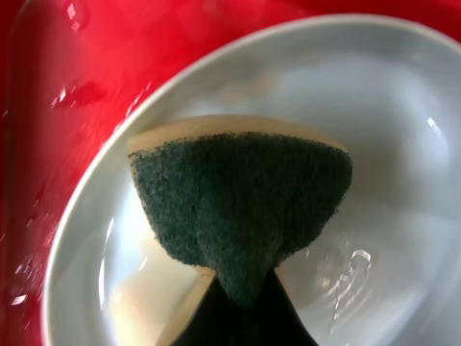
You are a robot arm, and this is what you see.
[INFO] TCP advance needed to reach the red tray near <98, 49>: 2.5 cm
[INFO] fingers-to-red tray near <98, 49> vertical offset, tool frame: 6.5 cm up
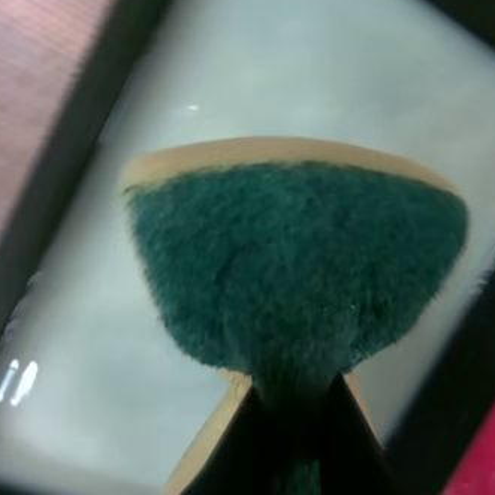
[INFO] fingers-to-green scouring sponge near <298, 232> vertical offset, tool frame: 3.9 cm up
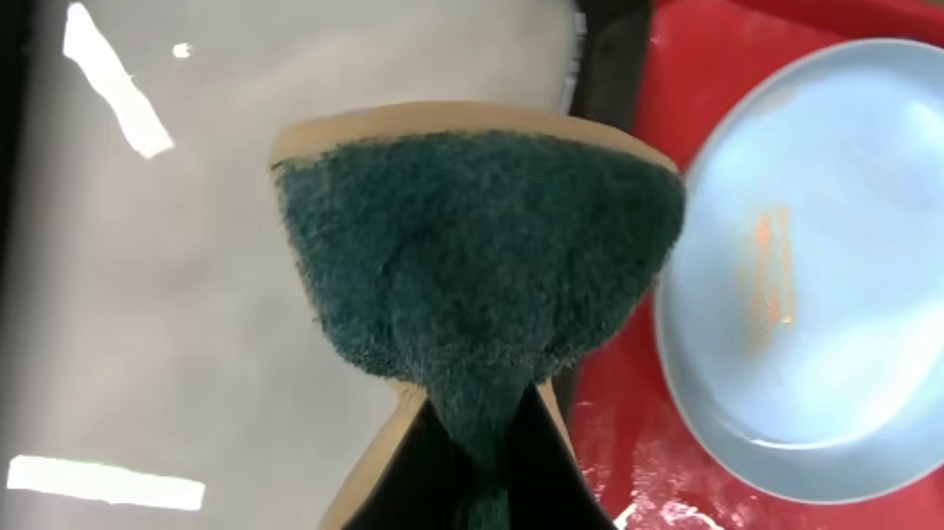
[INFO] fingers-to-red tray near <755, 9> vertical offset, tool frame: 4.3 cm up
